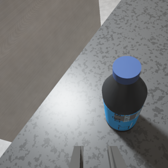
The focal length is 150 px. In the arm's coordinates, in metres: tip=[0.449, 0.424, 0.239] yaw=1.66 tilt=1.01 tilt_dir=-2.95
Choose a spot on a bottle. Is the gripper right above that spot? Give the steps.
Bottle: at (124, 94)
Spot straight below the gripper: (105, 160)
Gap right in the image ~ 0.035 m
Gap up in the image ~ 0.061 m
Image right, in the arm's axes = (cos(yaw), sin(yaw)) = (cos(1.66), sin(1.66)) = (-0.089, 0.996)
Image up, in the arm's axes = (-sin(yaw), cos(yaw)) = (-0.996, -0.089)
Move = gap right * image right + gap up * image up = 0.035 * (-0.089, 0.996) + 0.061 * (-0.996, -0.089) = (-0.064, 0.029) m
Target = tip + move = (0.449, 0.424) + (-0.064, 0.029) = (0.385, 0.453) m
Distance to move = sqrt((-0.064)**2 + 0.029**2) = 0.070 m
Lined up (within 0.02 m)? 0.070 >= 0.02, so no
